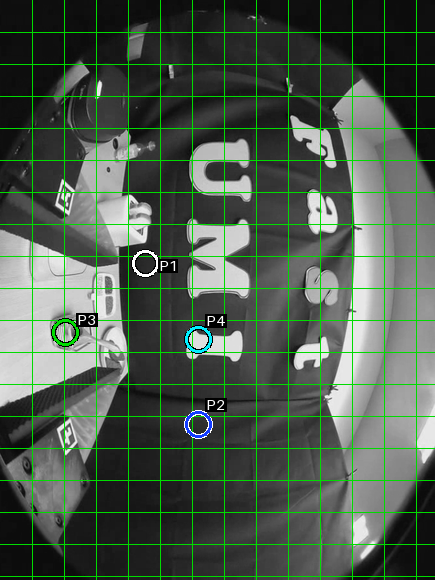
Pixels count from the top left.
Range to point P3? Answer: 334 mm
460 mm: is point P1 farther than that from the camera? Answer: yes
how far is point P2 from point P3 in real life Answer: 936 mm
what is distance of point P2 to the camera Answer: 952 mm
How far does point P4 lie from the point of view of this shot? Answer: 1005 mm
